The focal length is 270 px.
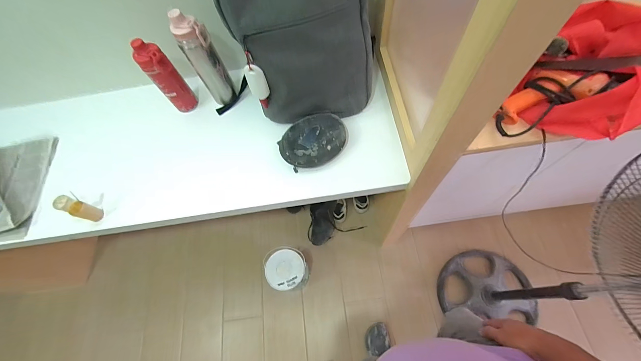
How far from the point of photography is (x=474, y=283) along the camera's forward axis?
1.202 m

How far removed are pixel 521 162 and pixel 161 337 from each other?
1778 mm

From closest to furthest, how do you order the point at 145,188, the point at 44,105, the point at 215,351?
the point at 44,105 → the point at 145,188 → the point at 215,351

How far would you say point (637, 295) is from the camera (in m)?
0.510

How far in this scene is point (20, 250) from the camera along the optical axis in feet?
4.500

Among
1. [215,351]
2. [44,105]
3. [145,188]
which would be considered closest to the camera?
[44,105]

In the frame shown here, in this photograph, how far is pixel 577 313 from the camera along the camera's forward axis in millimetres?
1130

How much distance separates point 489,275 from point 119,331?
70.05 inches

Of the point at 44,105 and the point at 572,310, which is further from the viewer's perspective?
the point at 572,310

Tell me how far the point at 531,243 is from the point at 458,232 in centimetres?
28.0

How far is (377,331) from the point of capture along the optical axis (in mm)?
1176

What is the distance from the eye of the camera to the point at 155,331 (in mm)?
1305

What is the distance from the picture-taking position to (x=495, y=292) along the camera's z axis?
1.100 metres

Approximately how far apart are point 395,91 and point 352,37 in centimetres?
20.3

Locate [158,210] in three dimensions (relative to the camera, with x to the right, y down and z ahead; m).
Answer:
(-0.686, 0.125, 1.140)

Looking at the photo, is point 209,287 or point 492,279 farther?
point 209,287

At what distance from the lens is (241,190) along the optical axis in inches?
55.57

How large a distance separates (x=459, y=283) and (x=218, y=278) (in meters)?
1.177

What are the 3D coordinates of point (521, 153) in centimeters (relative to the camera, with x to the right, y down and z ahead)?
(78.5, -10.6, 105.3)

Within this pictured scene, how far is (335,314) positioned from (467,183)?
86.8 cm

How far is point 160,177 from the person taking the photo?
1150 mm

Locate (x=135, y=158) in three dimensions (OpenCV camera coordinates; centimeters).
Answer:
(-72.3, -8.7, 105.4)
